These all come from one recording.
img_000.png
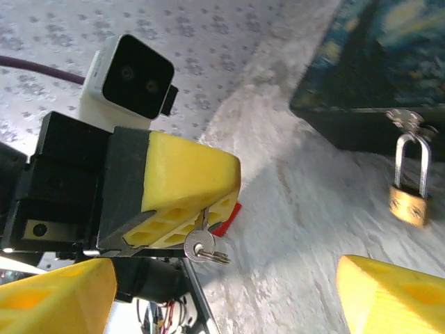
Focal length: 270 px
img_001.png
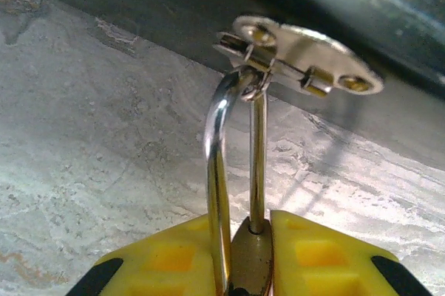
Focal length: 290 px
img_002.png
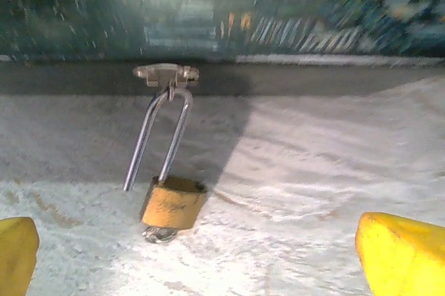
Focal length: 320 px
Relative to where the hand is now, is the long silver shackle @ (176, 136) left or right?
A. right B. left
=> B
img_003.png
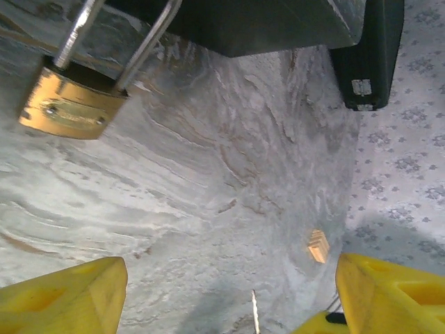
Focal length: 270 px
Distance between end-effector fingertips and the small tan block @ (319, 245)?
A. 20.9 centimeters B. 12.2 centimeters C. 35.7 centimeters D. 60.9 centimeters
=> C
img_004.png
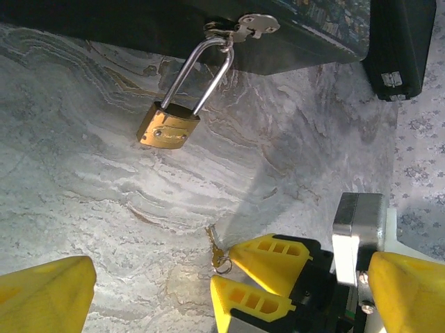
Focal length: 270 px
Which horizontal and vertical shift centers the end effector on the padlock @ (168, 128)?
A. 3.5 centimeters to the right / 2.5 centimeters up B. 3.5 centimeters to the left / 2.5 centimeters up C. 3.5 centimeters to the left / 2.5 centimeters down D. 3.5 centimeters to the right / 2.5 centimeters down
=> B
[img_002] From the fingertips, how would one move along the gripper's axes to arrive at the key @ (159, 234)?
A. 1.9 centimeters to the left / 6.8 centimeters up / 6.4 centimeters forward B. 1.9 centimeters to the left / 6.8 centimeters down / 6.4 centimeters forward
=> B
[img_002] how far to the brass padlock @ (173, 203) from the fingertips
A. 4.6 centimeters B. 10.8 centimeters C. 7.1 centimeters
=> C
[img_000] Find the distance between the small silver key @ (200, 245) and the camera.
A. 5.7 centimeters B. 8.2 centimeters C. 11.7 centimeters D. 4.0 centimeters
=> C
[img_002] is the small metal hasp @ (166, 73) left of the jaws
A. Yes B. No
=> A
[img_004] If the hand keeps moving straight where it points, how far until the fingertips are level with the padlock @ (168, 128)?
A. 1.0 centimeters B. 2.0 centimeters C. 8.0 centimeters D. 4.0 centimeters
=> C
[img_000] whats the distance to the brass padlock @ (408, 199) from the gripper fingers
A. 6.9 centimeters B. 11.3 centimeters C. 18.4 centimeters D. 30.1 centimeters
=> C
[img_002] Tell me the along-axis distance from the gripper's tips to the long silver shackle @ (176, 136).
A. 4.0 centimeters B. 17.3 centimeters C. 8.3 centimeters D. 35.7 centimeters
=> C
